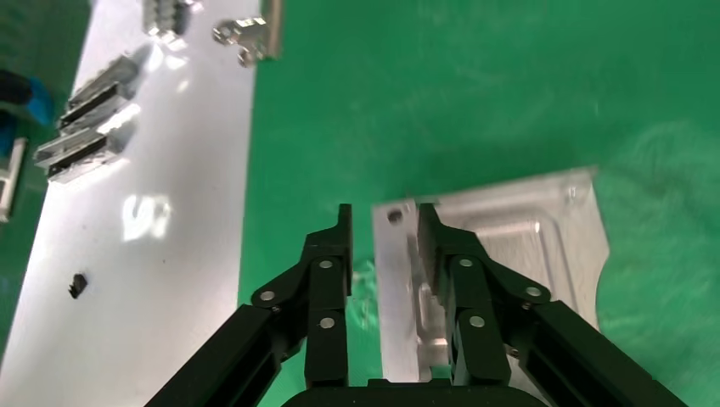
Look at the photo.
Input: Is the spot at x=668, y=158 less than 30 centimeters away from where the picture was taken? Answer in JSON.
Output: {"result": true}
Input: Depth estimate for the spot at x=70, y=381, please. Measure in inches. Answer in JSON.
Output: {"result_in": 17.9}
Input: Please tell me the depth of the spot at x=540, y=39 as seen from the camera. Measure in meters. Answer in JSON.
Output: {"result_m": 0.222}
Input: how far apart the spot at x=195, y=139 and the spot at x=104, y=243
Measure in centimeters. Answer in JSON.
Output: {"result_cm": 19.0}
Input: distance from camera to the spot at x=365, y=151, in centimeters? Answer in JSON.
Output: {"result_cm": 24.3}
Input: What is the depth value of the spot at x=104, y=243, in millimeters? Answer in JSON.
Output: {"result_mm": 490}
